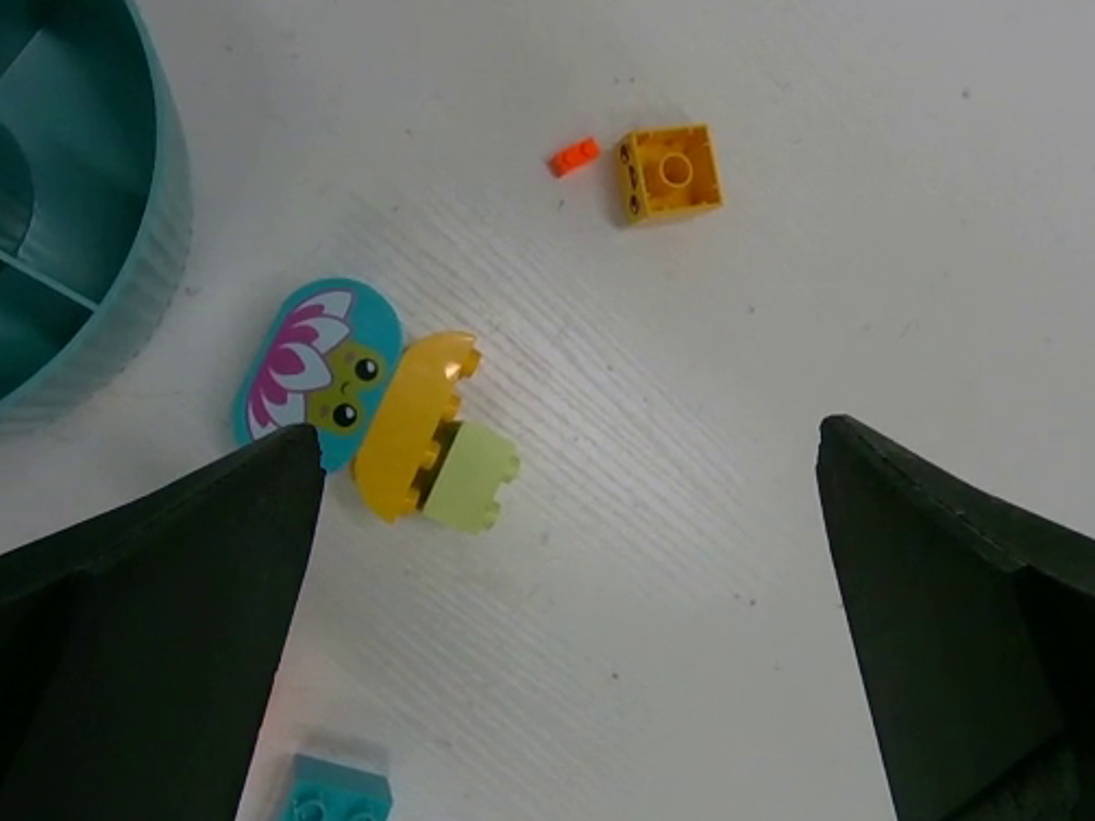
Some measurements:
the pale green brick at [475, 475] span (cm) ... 3.3
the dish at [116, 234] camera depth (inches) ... 9.9
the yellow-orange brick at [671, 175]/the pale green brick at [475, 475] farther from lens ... yellow-orange brick
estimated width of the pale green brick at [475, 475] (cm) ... 2.1
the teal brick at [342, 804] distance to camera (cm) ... 25.9
